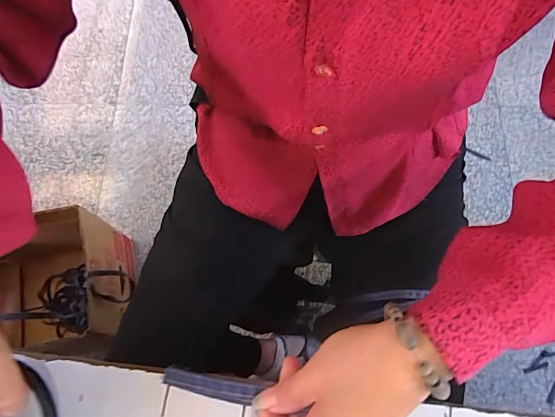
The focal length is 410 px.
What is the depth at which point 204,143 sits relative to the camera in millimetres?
517

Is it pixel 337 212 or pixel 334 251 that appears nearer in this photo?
pixel 337 212

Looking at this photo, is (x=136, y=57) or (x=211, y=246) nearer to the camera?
(x=211, y=246)

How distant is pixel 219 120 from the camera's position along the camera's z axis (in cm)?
49.5

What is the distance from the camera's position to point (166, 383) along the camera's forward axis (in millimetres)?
293

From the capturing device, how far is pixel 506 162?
1167 mm

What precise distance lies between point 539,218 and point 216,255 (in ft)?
1.380

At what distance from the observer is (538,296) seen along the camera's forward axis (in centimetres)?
20.5

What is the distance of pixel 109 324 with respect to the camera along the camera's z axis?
88.2 cm

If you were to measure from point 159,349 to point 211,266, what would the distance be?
0.410ft

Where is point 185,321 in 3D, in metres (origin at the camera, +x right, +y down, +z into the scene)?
(-0.122, 0.150, 0.548)

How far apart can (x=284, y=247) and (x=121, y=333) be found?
0.252 m

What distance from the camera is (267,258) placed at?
611mm

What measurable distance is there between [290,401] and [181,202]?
38.8 cm

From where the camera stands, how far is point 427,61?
0.749 feet

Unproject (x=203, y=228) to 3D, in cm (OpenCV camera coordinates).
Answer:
(-10.2, 2.8, 57.2)

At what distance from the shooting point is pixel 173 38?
4.446 feet

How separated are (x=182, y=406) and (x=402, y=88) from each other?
0.266 meters

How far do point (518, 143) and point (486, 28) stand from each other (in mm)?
1158

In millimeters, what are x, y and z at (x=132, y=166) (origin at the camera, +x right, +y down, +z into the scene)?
(-428, -125, 1236)

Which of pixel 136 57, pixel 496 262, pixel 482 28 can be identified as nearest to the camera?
pixel 482 28

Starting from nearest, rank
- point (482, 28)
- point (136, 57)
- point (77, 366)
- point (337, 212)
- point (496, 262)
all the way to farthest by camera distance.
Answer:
point (482, 28)
point (496, 262)
point (77, 366)
point (337, 212)
point (136, 57)
